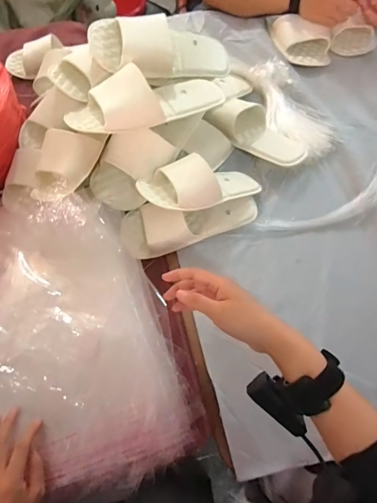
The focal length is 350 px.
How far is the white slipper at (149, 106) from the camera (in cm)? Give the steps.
Edges: (63, 117), (223, 93)
True size across the line of sight ~ 26.0 cm
Size in the image = sqrt((223 - 63)**2 + (117 - 93)**2) = 162 px
Depth = focal length * true size / size in the image = 350 * 26.0 / 162 = 56.2 cm
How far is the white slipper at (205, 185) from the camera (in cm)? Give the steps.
Edges: (136, 181), (261, 189)
True size across the line of sight ~ 20.4 cm
Size in the image = sqrt((261 - 136)**2 + (189 - 181)**2) = 125 px
Depth = focal length * true size / size in the image = 350 * 20.4 / 125 = 57.1 cm
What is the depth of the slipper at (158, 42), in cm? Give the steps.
Edges: (88, 45), (223, 45)
True size across the line of sight ~ 23.5 cm
Size in the image = 223 - 88 = 135 px
Depth = focal length * true size / size in the image = 350 * 23.5 / 135 = 60.9 cm
